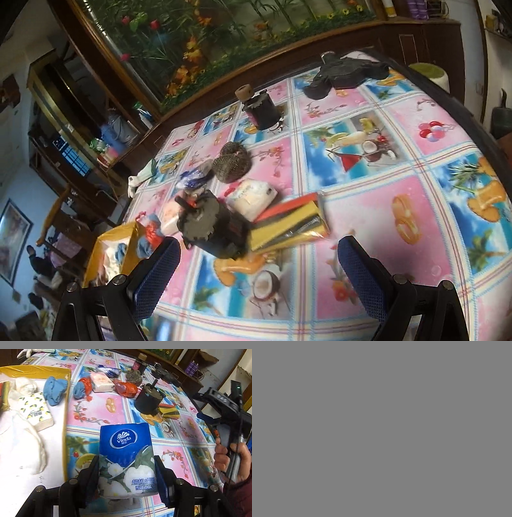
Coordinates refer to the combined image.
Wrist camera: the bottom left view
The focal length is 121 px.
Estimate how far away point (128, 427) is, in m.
0.12
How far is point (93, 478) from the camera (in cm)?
8.5
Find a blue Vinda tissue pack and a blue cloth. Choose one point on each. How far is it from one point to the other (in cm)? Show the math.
Blue Vinda tissue pack: pixel (126, 455), depth ≈ 10.2 cm
Blue cloth: pixel (55, 390), depth ≈ 18.5 cm
Offset across the image ≈ 15.7 cm
Depth offset = 18.5 − 10.2 = 8.3 cm
Total distance = √(offset across the image² + depth offset²) = √(15.7² + 8.3²) = 17.8 cm
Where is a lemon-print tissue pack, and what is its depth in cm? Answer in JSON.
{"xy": [36, 410], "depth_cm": 15.4}
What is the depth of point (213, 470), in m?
0.28
